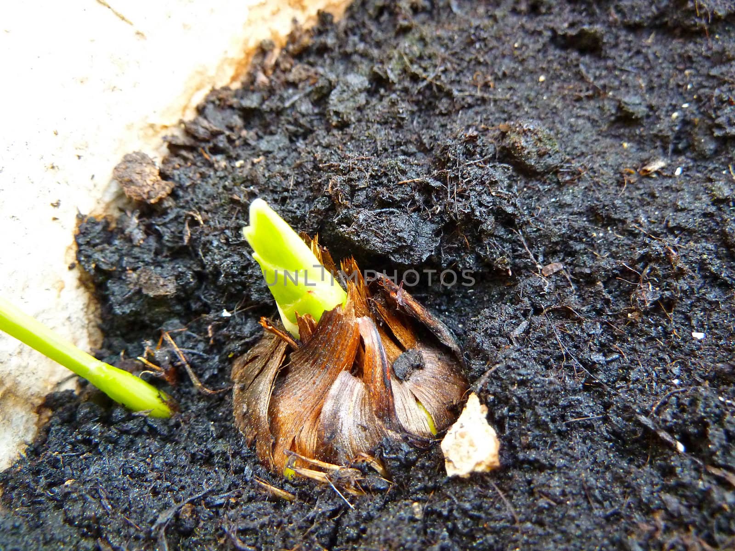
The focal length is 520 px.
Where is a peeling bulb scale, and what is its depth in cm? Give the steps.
Location: (342, 369)
Edges: (259, 342), (457, 406)
Size in pixels = √((457 − 259)² + (406 − 342)²) = 208 px
Physical size ≈ 4.2 cm
Distance from the camera = focal length × physical size ÷ size in pixels = 520 × 4.2 ÷ 208 = 10.5 cm
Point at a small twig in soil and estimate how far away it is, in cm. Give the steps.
Location: (189, 369)
Edges: (163, 331), (212, 394)
Size in pixels = √((212 − 163)² + (394 − 331)²) = 80 px
Physical size ≈ 1.8 cm
Distance from the camera = focal length × physical size ÷ size in pixels = 520 × 1.8 ÷ 80 = 11.7 cm
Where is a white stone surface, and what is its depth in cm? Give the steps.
Location: (471, 442)
Edges: (465, 477), (476, 395)
Size in pixels = √((476 − 465)² + (477 − 395)²) = 83 px
Physical size ≈ 1.5 cm
Distance from the camera = focal length × physical size ÷ size in pixels = 520 × 1.5 ÷ 83 = 9.4 cm
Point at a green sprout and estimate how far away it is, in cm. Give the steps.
Location: (290, 268)
Edges: (250, 205), (320, 317)
Size in pixels = √((320 − 250)² + (317 − 205)²) = 132 px
Physical size ≈ 2.5 cm
Distance from the camera = focal length × physical size ÷ size in pixels = 520 × 2.5 ÷ 132 = 9.8 cm
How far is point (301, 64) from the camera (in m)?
0.147
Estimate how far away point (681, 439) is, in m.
0.089
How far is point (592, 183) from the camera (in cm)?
12.3
